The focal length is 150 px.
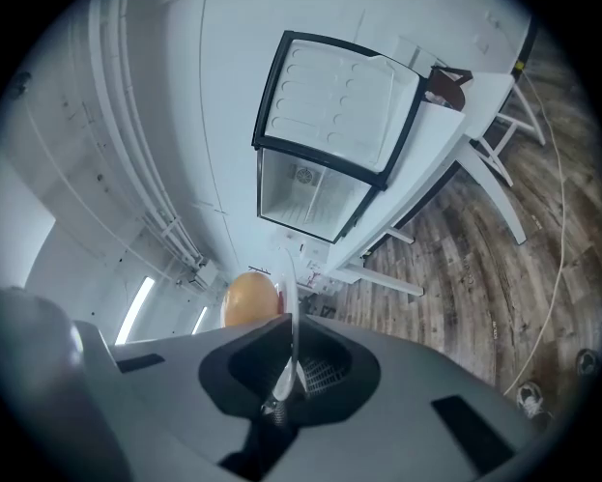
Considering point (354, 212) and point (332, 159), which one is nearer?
point (332, 159)

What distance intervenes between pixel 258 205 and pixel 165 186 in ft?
7.35

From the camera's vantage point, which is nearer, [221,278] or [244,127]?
[244,127]

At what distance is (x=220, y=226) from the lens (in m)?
2.21

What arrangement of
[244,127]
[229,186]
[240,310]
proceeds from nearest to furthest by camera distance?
[240,310] < [244,127] < [229,186]

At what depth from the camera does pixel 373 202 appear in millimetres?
538

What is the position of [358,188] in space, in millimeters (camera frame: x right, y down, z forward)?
(248, -227, 592)

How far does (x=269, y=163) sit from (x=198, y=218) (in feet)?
7.54

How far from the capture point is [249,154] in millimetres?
1165

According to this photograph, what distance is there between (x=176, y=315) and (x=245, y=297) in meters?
4.56

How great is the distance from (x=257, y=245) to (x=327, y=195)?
1.84 meters

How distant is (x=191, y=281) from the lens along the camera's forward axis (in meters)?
2.87

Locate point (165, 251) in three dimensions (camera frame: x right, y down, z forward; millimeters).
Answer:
(-2742, 205, 2301)

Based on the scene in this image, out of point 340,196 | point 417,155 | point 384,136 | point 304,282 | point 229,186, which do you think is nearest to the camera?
point 417,155

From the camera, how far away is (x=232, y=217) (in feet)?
6.41

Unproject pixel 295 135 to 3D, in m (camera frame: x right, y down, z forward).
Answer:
(-0.016, -0.321, 0.389)

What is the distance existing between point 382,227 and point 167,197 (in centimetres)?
224.3

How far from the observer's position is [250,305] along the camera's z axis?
128 millimetres

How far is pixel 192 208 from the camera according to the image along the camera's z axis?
1982 millimetres

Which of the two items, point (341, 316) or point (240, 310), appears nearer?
point (240, 310)

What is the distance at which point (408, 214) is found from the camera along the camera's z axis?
122.1cm

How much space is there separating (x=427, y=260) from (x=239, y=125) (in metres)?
1.84

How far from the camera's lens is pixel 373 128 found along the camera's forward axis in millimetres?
345
